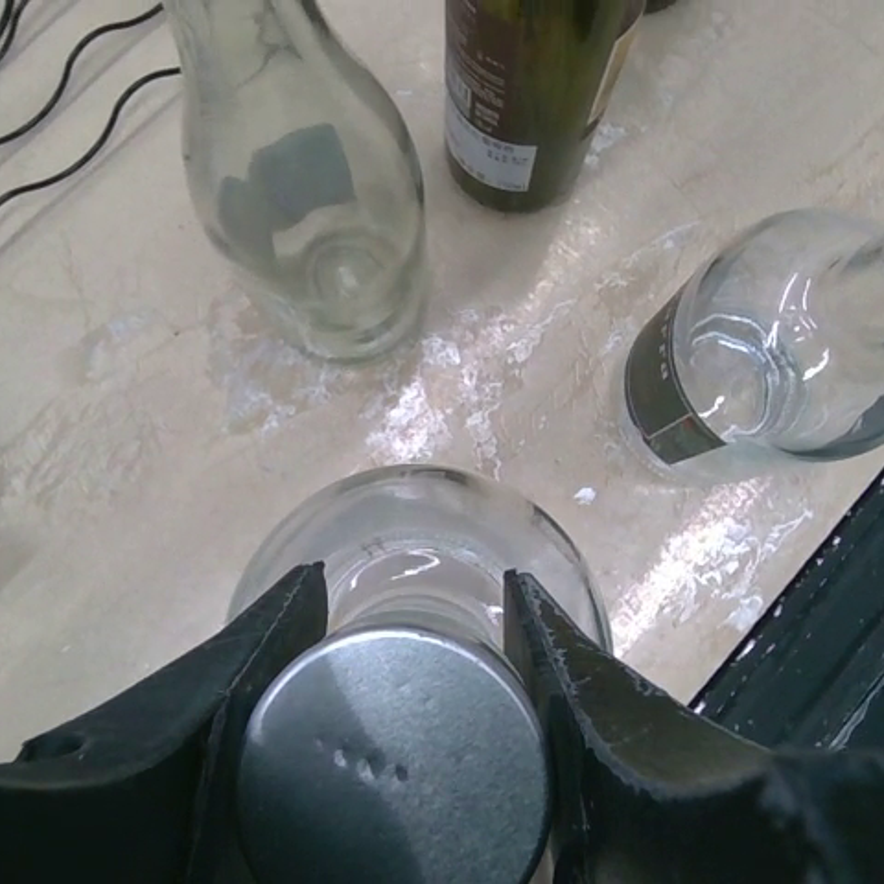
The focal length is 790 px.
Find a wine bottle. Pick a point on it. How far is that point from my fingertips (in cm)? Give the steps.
Where the fingertips would meet: at (415, 579), depth ≈ 14.8 cm
Wine bottle: at (535, 54), depth ≈ 27.9 cm
Ahead = object depth − fingertip depth = 27.9 − 14.8 = 13.1 cm
Right of the fingertips ≈ 3.5 cm
Down from the fingertips ≈ -16.4 cm
Total distance = √(ahead² + right² + down²) = √(13.1² + 3.5² + (-16.4)²) = 21.3 cm
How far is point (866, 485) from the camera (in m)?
0.410
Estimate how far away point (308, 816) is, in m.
0.081
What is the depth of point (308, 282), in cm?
27.9
